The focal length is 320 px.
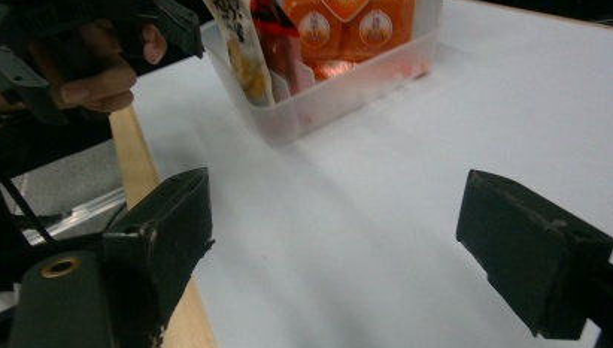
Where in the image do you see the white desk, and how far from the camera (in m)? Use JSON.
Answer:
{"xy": [403, 166], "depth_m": 0.274}

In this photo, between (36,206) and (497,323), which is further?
(36,206)

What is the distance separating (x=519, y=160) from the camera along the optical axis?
25.6 centimetres

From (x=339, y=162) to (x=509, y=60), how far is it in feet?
0.767

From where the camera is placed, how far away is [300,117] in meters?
0.305

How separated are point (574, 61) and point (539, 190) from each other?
0.636 feet

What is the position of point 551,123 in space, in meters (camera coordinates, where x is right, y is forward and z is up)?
(0.209, 0.278, 0.043)

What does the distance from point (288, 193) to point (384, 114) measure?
13.2 centimetres

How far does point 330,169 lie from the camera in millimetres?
287

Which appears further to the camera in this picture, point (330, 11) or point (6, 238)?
point (6, 238)

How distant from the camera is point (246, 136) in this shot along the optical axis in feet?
1.128

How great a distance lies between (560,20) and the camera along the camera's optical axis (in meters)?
0.397

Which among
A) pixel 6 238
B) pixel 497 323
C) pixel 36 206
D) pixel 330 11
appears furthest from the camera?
pixel 36 206

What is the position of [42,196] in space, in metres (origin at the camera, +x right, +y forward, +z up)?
(-1.182, 1.418, -0.100)

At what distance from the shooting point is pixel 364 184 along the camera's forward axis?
268 mm

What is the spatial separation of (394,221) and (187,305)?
0.161 metres

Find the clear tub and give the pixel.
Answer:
(337, 90)

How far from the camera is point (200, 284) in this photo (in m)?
0.230

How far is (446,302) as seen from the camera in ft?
0.630
